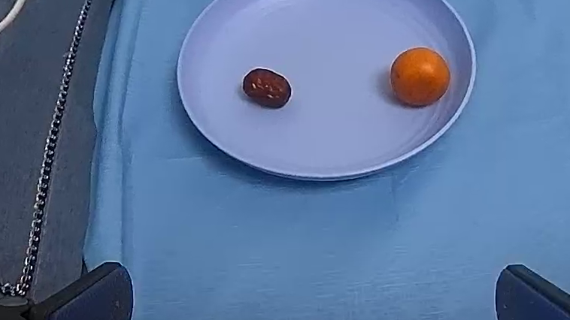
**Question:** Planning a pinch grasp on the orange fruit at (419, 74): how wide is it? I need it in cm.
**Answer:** 3.8 cm.

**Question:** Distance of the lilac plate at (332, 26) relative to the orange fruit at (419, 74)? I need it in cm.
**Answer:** 9.4 cm.

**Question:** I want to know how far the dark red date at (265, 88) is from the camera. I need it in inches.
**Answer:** 14.3 in.

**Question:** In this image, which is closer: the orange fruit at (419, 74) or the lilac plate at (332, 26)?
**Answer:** The orange fruit.

